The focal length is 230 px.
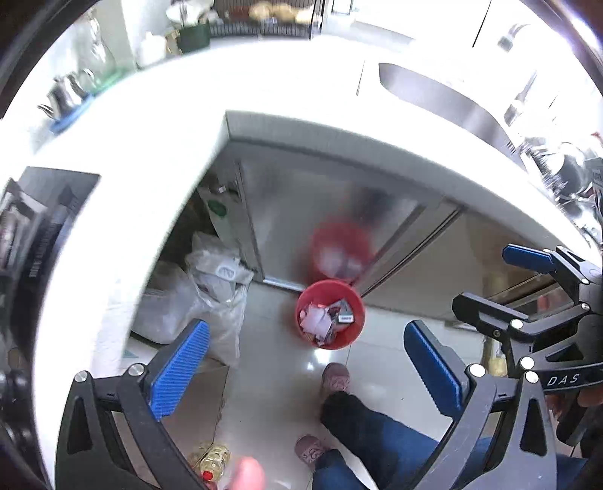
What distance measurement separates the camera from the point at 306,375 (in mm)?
797

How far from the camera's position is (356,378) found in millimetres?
807

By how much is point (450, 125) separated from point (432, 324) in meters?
0.941

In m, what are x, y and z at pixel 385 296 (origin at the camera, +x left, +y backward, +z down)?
(-0.280, -0.766, 0.148)

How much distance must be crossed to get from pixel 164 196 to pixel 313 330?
0.673 metres

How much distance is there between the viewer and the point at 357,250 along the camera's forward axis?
509 mm

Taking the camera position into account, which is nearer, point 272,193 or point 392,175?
point 392,175

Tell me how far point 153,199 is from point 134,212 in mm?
25

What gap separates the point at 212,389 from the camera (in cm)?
70.5

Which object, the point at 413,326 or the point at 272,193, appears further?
the point at 272,193

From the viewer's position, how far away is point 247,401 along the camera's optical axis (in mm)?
729

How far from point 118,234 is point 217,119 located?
176 millimetres

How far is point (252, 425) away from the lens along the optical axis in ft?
2.259

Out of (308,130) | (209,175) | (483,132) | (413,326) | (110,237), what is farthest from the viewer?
(483,132)

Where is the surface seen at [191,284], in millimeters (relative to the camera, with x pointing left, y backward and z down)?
(280, -514, 74)

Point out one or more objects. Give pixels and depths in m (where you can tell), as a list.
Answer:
- steel cabinet doors (320,210): 0.408 m
- white countertop (286,94): 0.243 m
- blue trouser legs (377,441)

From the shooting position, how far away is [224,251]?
2.107 ft

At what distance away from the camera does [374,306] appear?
36.70 inches
